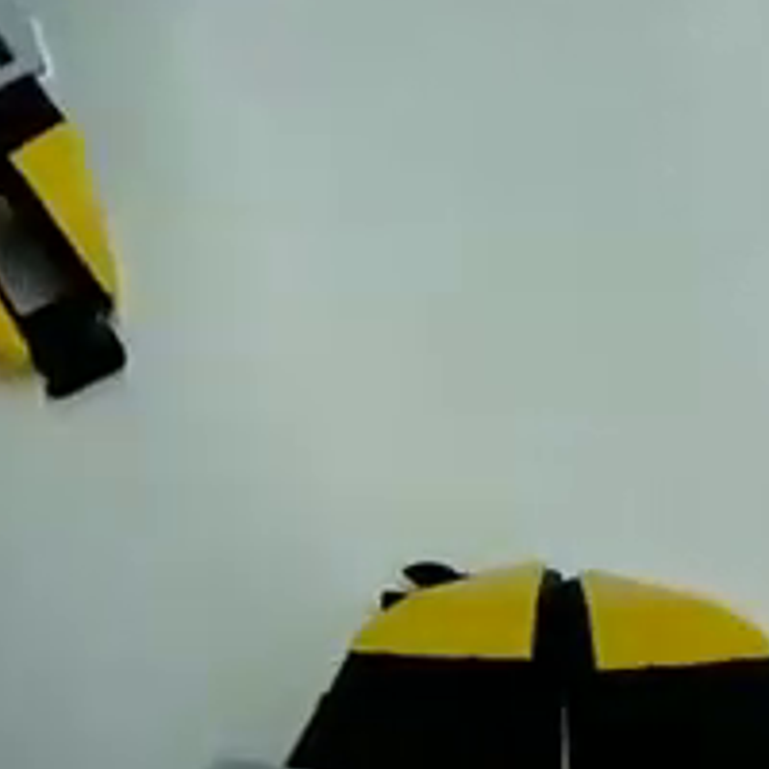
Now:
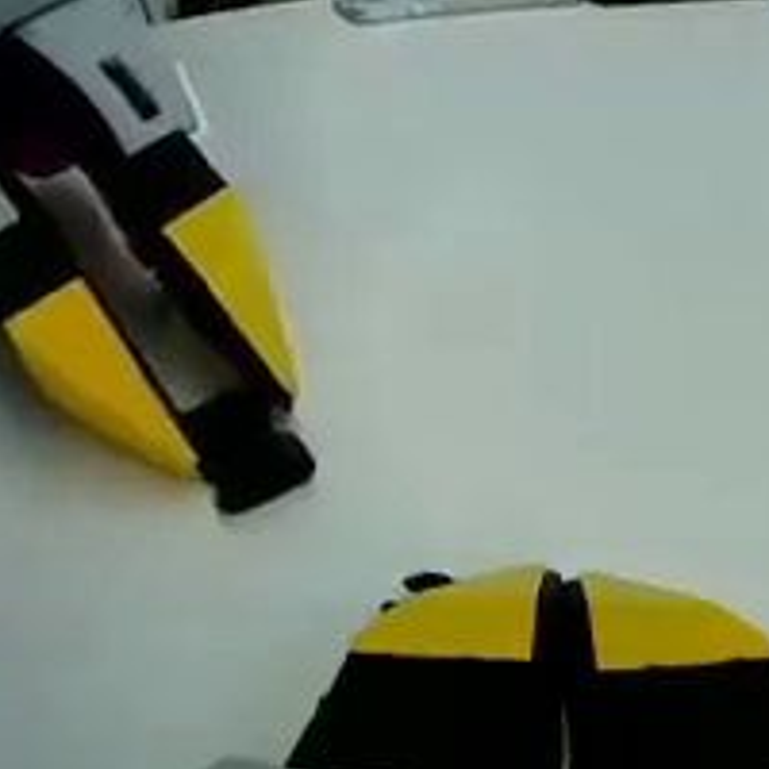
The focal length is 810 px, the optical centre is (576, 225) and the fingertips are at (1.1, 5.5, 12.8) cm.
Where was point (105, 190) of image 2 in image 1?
out of view
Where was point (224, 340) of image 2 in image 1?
[58, 252]
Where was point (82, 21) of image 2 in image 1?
out of view
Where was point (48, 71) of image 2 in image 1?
out of view
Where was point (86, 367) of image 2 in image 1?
out of view
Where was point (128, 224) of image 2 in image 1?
out of view
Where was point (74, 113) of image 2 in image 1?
out of view
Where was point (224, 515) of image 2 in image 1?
[51, 400]
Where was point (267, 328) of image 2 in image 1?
[94, 241]
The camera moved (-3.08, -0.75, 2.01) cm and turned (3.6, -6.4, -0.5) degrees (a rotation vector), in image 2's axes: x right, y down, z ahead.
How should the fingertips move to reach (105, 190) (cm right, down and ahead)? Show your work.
Same point in image 1: out of view, so can't triangulate
Estimated depth ≈ 18.5 cm
Right of the camera ≈ -12.2 cm
Down from the camera ≈ -0.9 cm
Offset = (right, down, depth) − fingertips = (-12.2, -0.9, 18.5) − (1.1, 5.5, 12.8) = (-13.3, -6.4, 5.7) cm
Would the fingertips close on that exact spot? no
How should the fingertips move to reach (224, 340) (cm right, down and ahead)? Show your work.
Same point in image 1: (58, 252)
Lens distortion: too large to triangulate
Estimated depth ≈ 17.2 cm
Right of the camera ≈ -8.0 cm
Down from the camera ≈ 2.6 cm
Offset = (right, down, depth) − fingertips = (-8.0, 2.6, 17.2) − (1.1, 5.5, 12.8) = (-9.1, -2.9, 4.4) cm
Would the fingertips close on that exact spot? no
